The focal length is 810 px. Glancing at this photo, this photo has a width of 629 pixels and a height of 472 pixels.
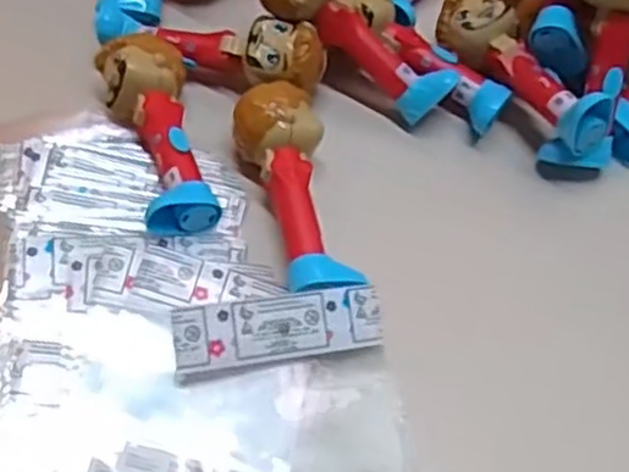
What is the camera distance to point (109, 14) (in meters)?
0.46

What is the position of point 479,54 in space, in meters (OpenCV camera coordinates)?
(0.094, -0.103, 0.466)

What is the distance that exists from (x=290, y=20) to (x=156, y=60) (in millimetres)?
77

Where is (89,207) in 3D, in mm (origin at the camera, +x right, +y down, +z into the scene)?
(-114, -14, 405)

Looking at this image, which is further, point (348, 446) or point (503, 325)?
point (503, 325)

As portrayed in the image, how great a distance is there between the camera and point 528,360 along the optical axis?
0.46 metres

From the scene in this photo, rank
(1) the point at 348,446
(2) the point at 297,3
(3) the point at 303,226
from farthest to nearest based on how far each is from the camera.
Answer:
1. (2) the point at 297,3
2. (3) the point at 303,226
3. (1) the point at 348,446

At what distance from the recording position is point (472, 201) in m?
0.47

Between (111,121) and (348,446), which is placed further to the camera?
(111,121)

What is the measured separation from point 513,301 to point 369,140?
0.406ft

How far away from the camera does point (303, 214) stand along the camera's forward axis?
1.309ft

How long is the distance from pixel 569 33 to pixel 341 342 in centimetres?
21.1

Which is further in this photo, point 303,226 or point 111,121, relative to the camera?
point 111,121

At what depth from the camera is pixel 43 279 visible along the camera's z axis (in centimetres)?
37.1

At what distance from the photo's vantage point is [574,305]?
1.487ft

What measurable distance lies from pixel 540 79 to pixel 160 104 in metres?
0.20

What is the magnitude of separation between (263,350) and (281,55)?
16.8cm

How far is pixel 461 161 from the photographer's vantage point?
46.7 cm

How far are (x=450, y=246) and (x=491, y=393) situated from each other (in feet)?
0.29

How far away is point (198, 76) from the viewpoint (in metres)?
0.47

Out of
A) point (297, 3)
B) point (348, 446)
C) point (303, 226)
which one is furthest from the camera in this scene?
point (297, 3)

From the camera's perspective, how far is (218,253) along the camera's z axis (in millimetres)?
397

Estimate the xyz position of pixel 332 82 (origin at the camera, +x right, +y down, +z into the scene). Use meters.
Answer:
(0.011, -0.089, 0.472)
